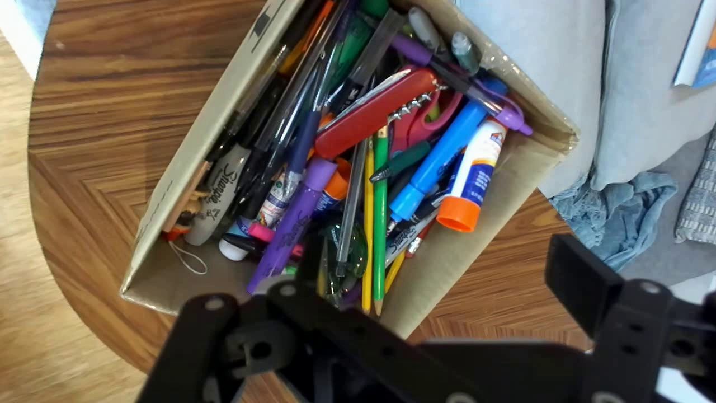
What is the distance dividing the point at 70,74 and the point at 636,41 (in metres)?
0.873

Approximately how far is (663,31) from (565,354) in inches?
34.18

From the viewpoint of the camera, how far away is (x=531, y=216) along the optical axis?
0.444 m

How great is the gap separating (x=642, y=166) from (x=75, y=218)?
1037 mm

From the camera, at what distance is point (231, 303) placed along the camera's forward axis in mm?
109

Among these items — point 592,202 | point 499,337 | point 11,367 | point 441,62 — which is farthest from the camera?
point 11,367

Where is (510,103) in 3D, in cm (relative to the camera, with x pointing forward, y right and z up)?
(27.2, 9.9, 6.7)

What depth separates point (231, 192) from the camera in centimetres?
26.8

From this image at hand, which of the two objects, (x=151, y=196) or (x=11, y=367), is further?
(x=11, y=367)

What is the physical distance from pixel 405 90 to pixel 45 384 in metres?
1.766

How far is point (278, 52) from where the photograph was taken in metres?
0.238

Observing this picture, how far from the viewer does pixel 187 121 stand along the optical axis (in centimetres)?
29.5

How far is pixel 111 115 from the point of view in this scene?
0.279 m

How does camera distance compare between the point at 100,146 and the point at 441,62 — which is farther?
the point at 100,146

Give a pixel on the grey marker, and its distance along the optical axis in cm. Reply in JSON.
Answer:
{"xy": [216, 195], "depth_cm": 26.8}

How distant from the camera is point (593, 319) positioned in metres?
0.130

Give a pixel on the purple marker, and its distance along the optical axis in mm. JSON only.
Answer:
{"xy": [292, 226], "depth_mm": 278}

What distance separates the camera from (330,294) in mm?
317

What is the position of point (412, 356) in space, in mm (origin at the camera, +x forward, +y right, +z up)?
(82, 10, -30)
